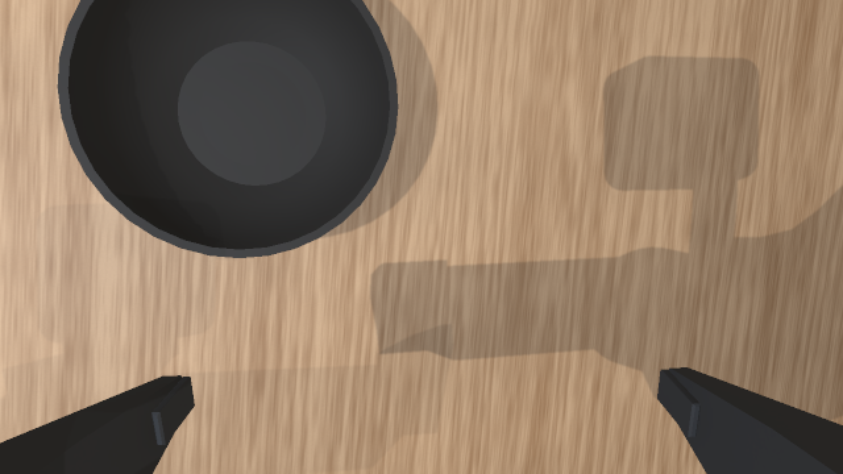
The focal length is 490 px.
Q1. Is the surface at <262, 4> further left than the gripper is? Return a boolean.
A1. True

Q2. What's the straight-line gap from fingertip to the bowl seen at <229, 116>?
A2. 142 millimeters

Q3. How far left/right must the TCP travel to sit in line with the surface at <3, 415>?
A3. 167 millimeters left

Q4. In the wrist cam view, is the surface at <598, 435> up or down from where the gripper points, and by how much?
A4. 96 millimeters down

